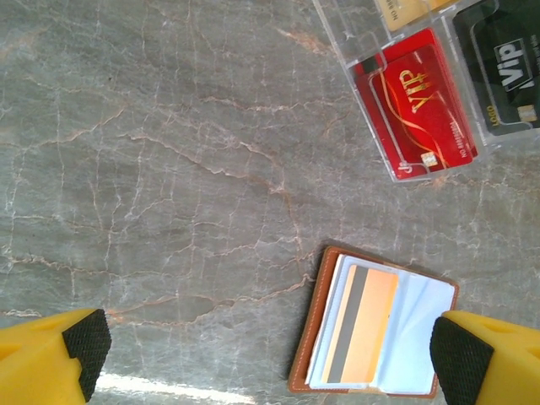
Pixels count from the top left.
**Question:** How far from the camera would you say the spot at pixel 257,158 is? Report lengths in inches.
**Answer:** It's 8.4 in away.

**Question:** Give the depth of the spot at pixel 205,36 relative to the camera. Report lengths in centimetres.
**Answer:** Its depth is about 19.5 cm.

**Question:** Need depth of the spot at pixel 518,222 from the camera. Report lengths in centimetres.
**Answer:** About 34.5 cm.

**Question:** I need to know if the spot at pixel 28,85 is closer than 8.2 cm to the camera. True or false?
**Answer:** false

